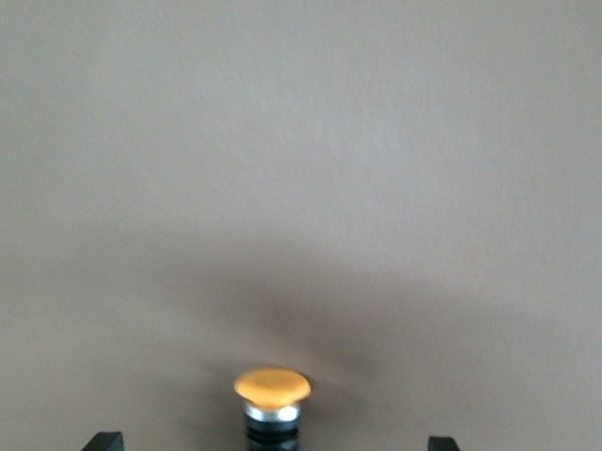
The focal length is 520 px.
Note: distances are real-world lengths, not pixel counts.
From the spot at 385,18 to the spot at 107,130 it is 16.0cm.
Relative to the camera, the spot at 134,76 sits at a depth of 28.4cm.
Looking through the camera, the spot at 385,18 is about 27.7cm away.
The spot at 307,135 lies at roughly 28.2cm from the camera.
The spot at 276,24 sits 27.9cm from the camera.
The spot at 487,394 has a depth from the camera of 28.5cm.
The spot at 401,382 is at a depth of 28.7cm.
